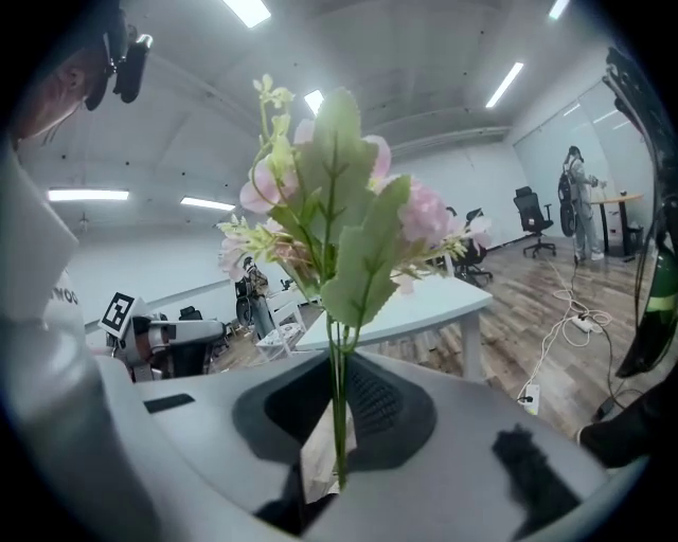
**I'm trying to figure out how much farther back the spot at pixel (x=462, y=160) is than the spot at pixel (x=438, y=313). Any idea?**
8.3 ft

**which is deeper the spot at pixel (x=215, y=196) or the spot at pixel (x=409, y=290)**
the spot at pixel (x=215, y=196)

**How far does the spot at pixel (x=278, y=345) lie from the point of view of this shot?**
4.4 ft

**Along the viewing direction, how far away is the spot at pixel (x=237, y=177)?**
9.7 ft

**Work out how far the spot at pixel (x=215, y=196) is from the spot at pixel (x=242, y=168).**
3.0 ft

**Please tell me the depth of the spot at pixel (x=242, y=168) as seen from the camera.**
9.1 ft

**Estimate the true distance between the spot at pixel (x=278, y=345) and the spot at pixel (x=438, y=313).**
4.5 ft

